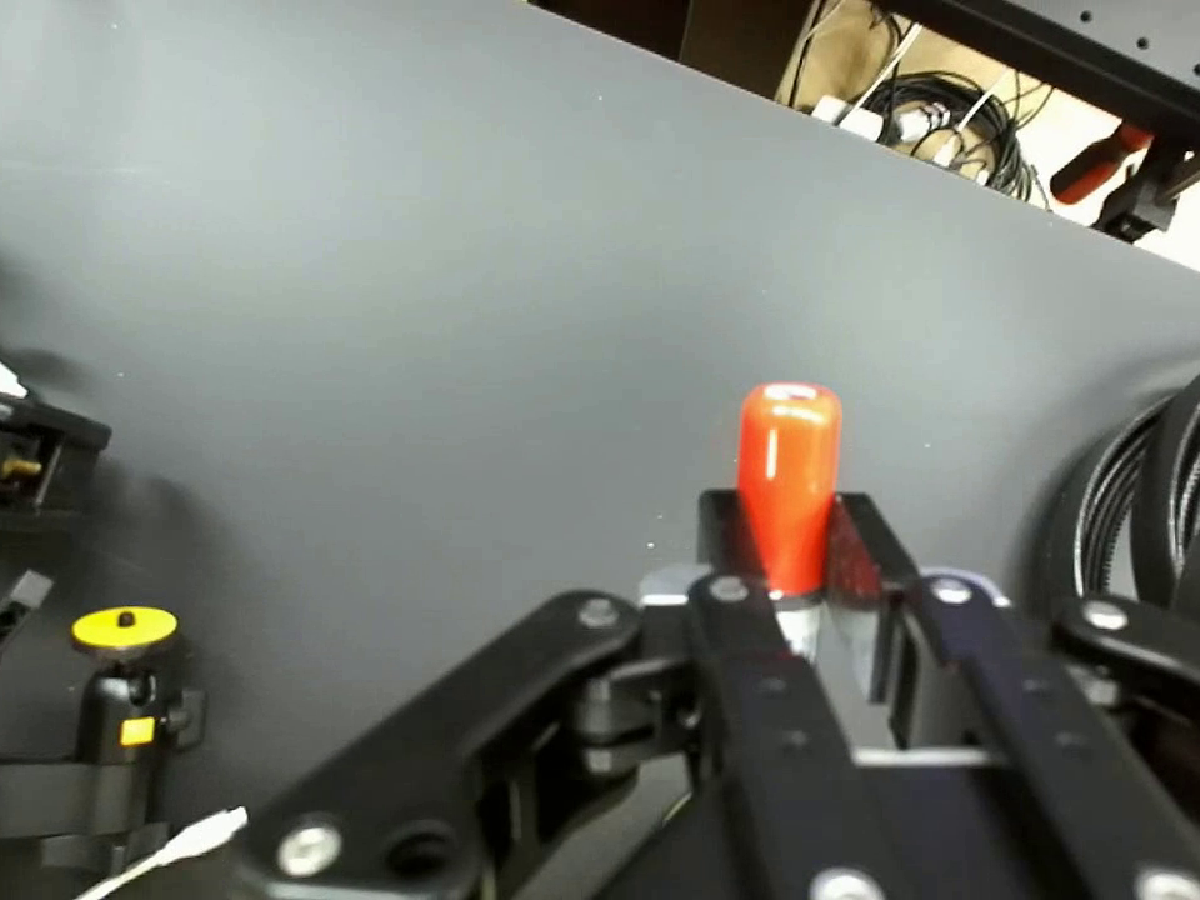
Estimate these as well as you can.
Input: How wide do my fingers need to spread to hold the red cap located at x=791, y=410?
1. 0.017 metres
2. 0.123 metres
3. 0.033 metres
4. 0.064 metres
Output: 1
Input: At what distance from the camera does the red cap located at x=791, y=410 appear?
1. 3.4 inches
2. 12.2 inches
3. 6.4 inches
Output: 3
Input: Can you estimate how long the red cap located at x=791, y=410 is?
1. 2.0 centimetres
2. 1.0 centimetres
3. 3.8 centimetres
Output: 3
